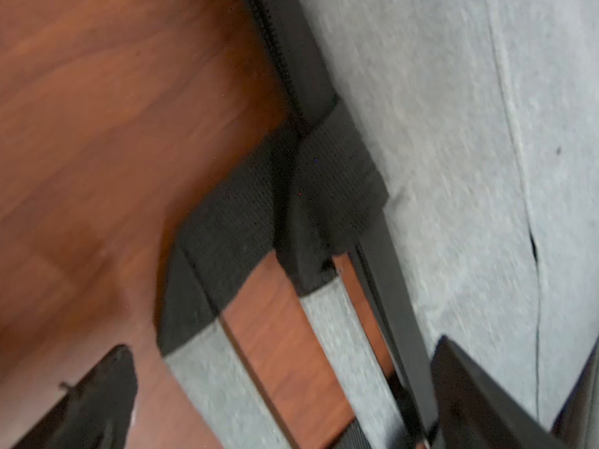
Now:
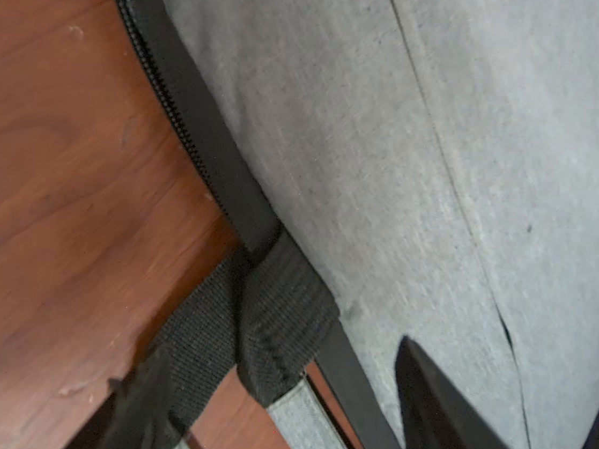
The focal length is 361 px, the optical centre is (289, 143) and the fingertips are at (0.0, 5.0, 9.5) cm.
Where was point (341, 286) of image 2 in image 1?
[392, 168]
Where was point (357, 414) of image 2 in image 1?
[392, 311]
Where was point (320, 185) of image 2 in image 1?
[378, 58]
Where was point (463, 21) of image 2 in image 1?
out of view
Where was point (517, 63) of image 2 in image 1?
out of view
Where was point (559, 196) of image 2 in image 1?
[585, 124]
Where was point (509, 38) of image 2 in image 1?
out of view
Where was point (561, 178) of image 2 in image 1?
[588, 107]
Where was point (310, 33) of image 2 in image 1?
out of view
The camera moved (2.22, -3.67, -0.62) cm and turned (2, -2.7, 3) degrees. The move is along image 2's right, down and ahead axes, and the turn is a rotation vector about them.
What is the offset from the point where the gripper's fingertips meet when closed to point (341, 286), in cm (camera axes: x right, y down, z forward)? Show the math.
Same point in image 1: (392, 168)
Lens distortion: small, but non-square pixels can throw off triangulation
Depth ~ 12.8 cm
Right of the camera ~ 1.9 cm
Down from the camera ~ 4.7 cm
Offset = (right, down, depth) - fingertips = (1.9, 4.7, 12.8) - (0.0, 5.0, 9.5) = (1.9, -0.3, 3.3) cm
If I closed now, would that point be between the fingertips? no
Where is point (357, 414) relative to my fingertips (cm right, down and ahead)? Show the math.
Same point in image 1: (392, 311)
Lens distortion: small
With the camera's turn undone = (392, 311) rotated by (-2, 2.7, -3) degrees = (422, 323)
Disparity in y = 323 - 414 = -91 px
Pixels from centre = 323 - 143 = 180 px
Depth = (focal length * move down - pixels from centre * move ahead) / disparity = (361 * (-3.67) - 180 * (-0.62)) / (-91) = (-1324.87 - (-111.6)) / (-91) = -1213.27 / (-91) = 13.3 cm
Right of the camera ~ 2.5 cm
Down from the camera ~ 9.4 cm
Offset = (right, down, depth) - fingertips = (2.5, 9.4, 13.3) - (0.0, 5.0, 9.5) = (2.5, 4.4, 3.8) cm
If I closed now, would that point be between the fingertips? no
